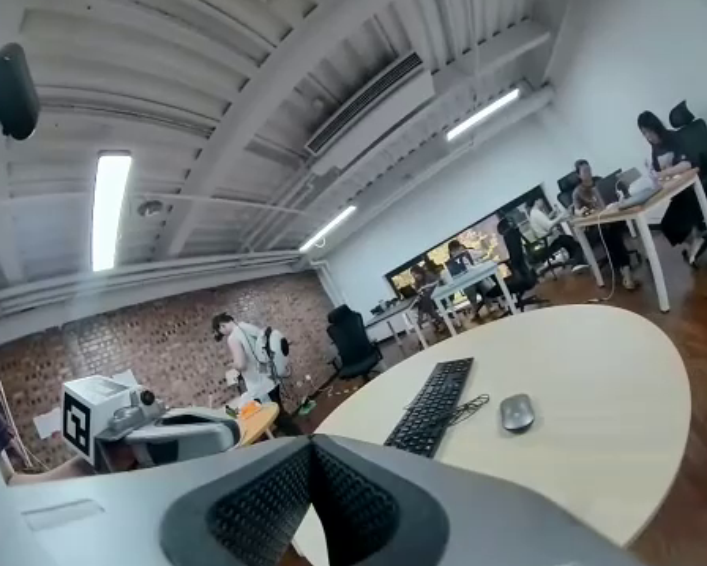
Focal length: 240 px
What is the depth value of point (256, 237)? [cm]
351.3 centimeters
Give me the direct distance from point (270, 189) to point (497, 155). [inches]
154.4 inches
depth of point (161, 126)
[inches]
53.7 inches
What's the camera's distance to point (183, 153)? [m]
1.742 meters
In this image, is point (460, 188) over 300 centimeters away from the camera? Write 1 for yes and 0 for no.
1
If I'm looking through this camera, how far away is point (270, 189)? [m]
3.022 meters
